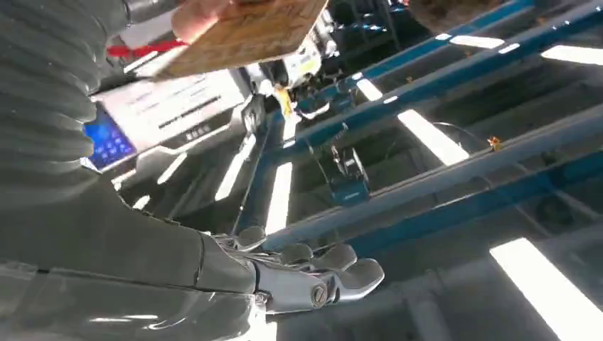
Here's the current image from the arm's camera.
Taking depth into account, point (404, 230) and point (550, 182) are 0.99 m apart.
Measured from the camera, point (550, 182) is 2.01 m away.
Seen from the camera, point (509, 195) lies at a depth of 2.04 m.
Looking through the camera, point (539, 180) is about 2.01 m away.
